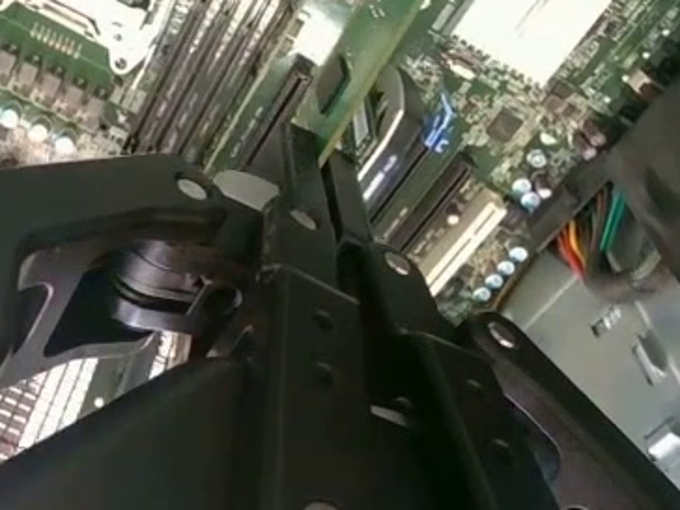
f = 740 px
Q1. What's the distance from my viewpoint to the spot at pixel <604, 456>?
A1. About 10.9 cm from the camera.

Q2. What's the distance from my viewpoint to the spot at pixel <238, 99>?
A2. About 30.9 cm from the camera.

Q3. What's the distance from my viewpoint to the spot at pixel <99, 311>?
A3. About 10.9 cm from the camera.

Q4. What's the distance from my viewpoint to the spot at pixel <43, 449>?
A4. About 6.8 cm from the camera.

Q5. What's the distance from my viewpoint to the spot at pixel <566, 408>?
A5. About 11.5 cm from the camera.

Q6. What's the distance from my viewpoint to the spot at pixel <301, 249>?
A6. About 12.1 cm from the camera.

